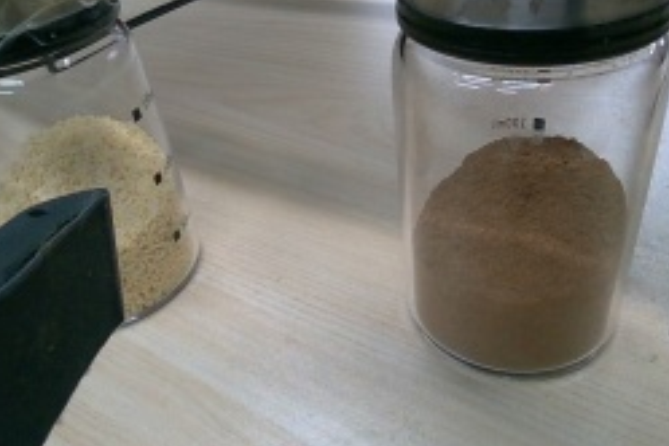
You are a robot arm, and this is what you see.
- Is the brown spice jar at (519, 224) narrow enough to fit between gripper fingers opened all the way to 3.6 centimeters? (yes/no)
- no
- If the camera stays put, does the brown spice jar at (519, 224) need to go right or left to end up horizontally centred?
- left
